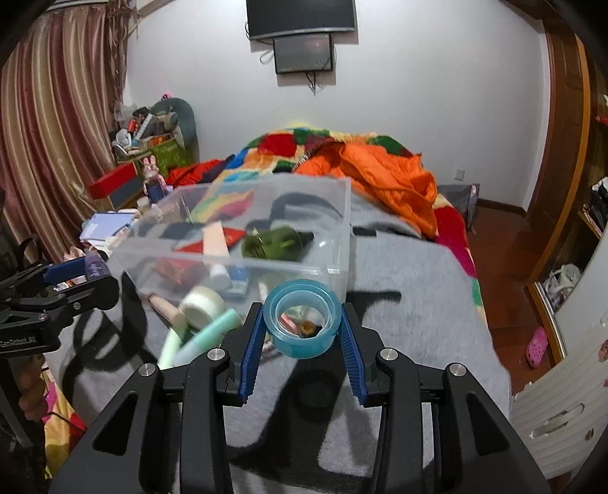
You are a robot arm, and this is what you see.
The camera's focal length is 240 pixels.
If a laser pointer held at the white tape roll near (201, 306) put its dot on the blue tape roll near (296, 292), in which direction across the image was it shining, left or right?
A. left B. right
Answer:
B. right
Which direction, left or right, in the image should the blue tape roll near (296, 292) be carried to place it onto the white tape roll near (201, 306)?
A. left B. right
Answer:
A. left
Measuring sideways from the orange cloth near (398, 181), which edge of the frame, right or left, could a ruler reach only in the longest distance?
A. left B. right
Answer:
A. left
